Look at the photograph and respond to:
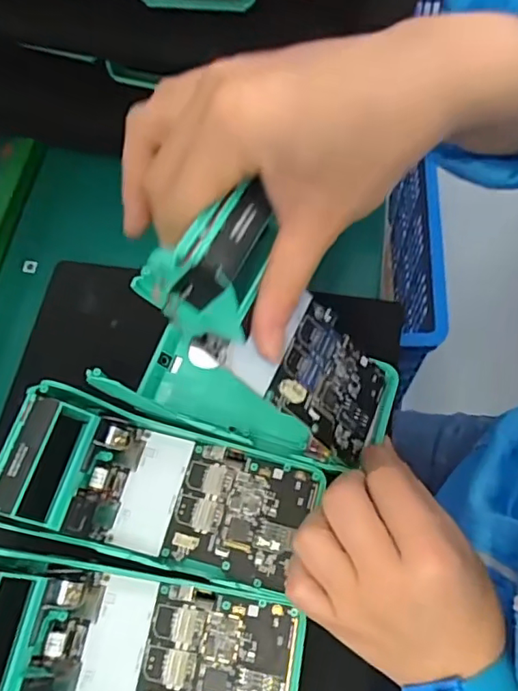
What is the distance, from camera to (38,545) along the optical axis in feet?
0.94

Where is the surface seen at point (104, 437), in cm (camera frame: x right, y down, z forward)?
(-8.7, 5.2, 31.5)

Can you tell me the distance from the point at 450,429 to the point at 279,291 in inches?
12.97

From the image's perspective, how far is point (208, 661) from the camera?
0.937ft

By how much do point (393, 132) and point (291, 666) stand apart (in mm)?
261

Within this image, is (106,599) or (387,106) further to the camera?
(106,599)

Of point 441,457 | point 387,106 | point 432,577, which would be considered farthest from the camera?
point 441,457

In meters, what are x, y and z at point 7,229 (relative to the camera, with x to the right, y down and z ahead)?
(-0.189, -0.087, 0.422)

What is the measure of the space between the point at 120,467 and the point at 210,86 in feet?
0.73

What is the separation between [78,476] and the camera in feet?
0.98

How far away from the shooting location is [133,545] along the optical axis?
31.2cm

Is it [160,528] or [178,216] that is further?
[160,528]

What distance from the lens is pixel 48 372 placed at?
0.40m

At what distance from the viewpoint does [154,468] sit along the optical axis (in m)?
0.33

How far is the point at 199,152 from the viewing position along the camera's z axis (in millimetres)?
203

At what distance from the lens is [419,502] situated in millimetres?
255

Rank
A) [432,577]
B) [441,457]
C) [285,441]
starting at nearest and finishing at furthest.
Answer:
[432,577], [285,441], [441,457]

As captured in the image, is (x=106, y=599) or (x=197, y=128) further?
(x=106, y=599)

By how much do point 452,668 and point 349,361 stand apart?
16.3 centimetres

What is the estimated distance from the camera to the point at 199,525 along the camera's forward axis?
0.31 meters

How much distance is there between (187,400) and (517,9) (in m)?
0.27

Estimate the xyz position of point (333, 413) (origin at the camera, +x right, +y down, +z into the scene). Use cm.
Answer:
(4.2, 3.9, 30.5)

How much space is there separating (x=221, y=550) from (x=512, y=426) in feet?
0.78
